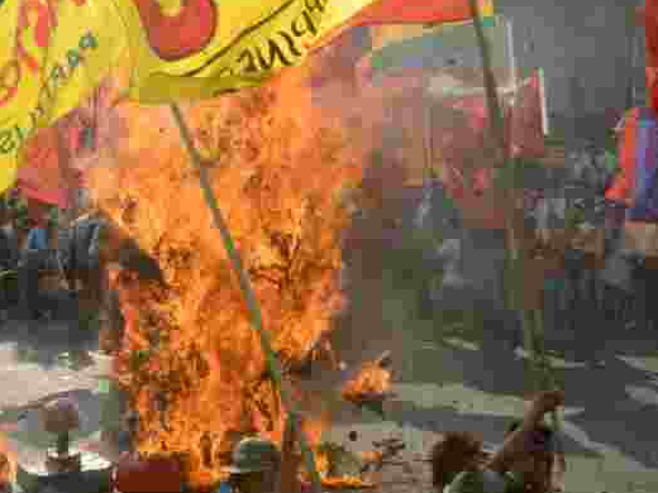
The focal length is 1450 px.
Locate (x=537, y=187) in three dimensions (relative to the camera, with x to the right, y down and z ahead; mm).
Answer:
(3429, -974, 24361)

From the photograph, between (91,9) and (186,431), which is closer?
(91,9)

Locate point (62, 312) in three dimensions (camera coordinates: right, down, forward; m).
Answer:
(-4.06, 1.02, 22.01)

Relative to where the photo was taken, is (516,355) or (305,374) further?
(516,355)

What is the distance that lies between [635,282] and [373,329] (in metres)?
3.66

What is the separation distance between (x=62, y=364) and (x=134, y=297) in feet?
22.9

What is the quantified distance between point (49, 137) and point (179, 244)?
4.74 m

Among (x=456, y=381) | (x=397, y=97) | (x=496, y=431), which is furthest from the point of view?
(x=397, y=97)

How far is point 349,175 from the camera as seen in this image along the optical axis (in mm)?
12667

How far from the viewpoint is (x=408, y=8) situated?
6.09 meters

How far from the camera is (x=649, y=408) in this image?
46.8ft

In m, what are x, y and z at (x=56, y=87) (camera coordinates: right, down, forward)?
(-1.13, -0.66, 5.98)

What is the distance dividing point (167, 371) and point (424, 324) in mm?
9796

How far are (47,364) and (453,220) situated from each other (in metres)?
5.92

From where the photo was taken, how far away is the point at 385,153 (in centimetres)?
2098

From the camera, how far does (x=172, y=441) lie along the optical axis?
10.6 metres

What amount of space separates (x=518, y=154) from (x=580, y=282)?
6.31 feet

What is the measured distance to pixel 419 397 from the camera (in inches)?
581

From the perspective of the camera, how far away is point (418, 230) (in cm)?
2071

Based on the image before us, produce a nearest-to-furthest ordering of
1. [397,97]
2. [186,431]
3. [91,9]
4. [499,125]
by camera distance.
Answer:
[499,125] < [91,9] < [186,431] < [397,97]

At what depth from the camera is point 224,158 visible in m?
10.9

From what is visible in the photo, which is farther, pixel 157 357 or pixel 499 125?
pixel 157 357

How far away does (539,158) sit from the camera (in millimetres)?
21952
